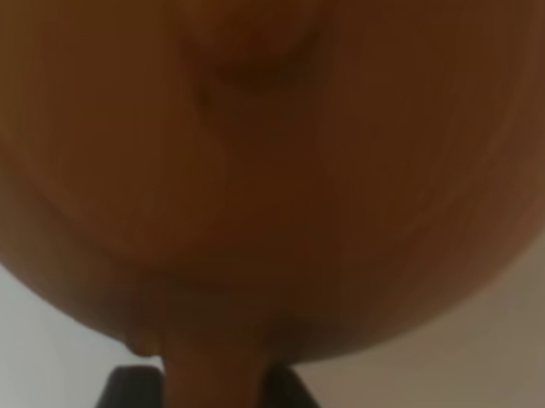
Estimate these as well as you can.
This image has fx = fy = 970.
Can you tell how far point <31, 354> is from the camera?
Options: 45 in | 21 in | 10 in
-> 10 in
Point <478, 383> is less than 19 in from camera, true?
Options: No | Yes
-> Yes
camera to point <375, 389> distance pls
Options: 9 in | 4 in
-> 9 in
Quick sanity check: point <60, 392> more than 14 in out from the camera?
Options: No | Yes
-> No
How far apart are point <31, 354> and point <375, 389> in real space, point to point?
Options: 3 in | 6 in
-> 3 in
